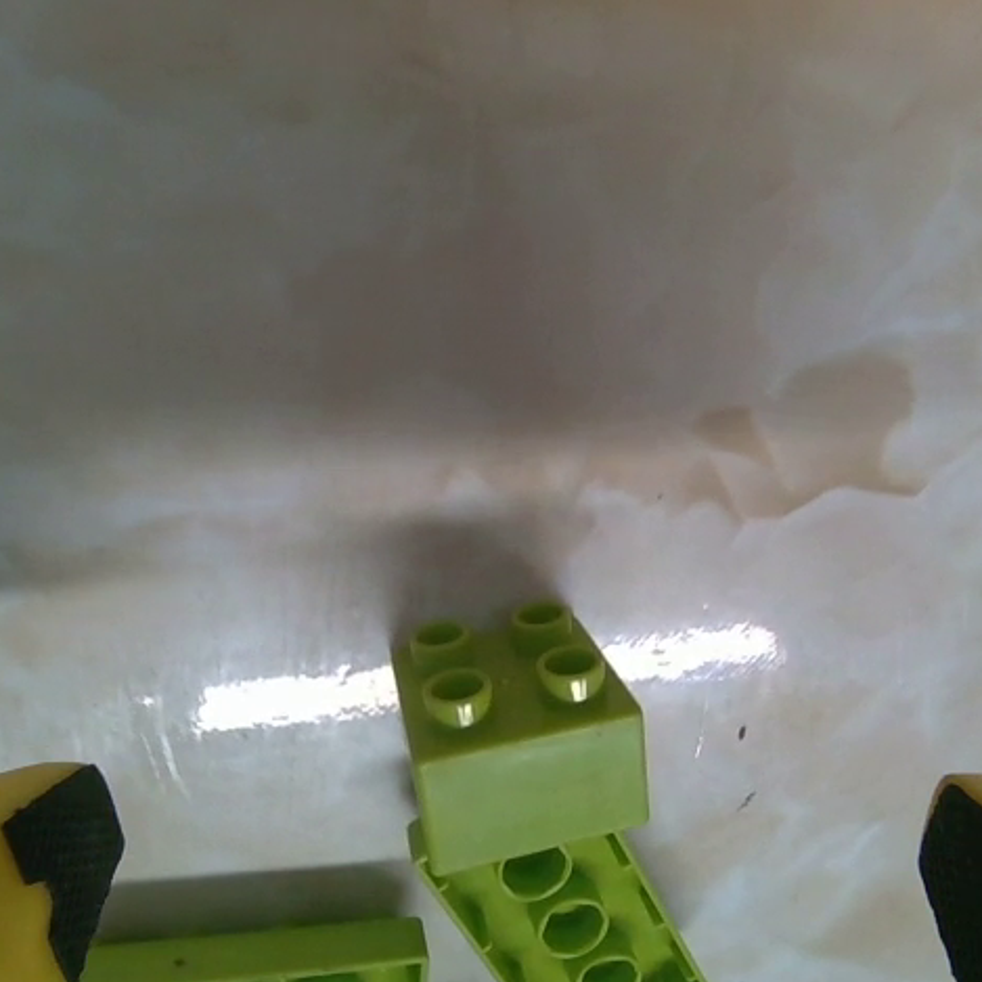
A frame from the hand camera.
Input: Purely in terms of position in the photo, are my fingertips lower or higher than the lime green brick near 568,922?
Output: Higher
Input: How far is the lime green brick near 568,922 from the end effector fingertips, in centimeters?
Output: 6.8 centimeters
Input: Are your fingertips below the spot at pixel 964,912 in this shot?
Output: No
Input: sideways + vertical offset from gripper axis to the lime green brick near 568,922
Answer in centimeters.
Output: Right by 1.0 centimeters / down by 6.0 centimeters
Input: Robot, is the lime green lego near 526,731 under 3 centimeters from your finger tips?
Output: Yes
